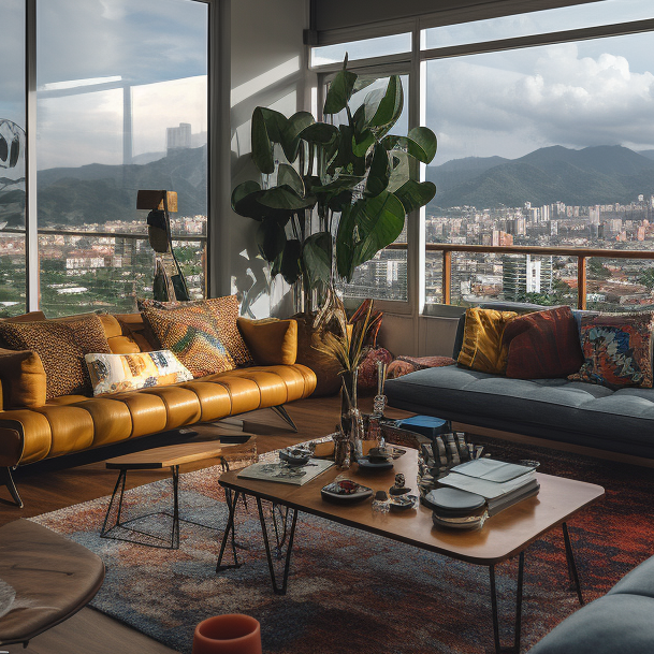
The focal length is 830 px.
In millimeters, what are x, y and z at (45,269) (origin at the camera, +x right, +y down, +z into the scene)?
(-1759, -373, 5433)

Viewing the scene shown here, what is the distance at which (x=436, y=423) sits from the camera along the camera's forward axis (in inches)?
165

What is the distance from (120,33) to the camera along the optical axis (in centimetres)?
567

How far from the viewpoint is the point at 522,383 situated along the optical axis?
433cm

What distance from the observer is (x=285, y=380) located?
5.02 m

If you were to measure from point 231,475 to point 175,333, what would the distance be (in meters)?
2.03

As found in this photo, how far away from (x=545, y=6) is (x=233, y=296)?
281 cm

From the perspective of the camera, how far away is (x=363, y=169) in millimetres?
5864

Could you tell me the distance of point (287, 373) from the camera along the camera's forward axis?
5.09 meters

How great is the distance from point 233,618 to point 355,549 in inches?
73.8

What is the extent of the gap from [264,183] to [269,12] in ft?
4.31

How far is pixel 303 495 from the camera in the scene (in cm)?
279

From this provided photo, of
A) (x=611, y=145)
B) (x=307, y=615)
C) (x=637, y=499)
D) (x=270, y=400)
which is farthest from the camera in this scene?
(x=611, y=145)

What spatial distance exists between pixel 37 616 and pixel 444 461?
146cm

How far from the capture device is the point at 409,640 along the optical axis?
2.52 meters

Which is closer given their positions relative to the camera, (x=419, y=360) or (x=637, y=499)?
(x=637, y=499)

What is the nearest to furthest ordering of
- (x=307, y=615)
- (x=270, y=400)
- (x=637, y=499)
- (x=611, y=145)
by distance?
(x=307, y=615), (x=637, y=499), (x=270, y=400), (x=611, y=145)

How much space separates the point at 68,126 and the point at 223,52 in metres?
1.34

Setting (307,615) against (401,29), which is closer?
(307,615)

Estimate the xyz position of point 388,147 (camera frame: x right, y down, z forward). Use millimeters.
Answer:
(429, -1254, 5733)

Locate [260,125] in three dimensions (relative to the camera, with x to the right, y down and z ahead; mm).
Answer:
(-481, -1475, 6067)

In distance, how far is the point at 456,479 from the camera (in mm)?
2651

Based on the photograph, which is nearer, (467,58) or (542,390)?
(542,390)
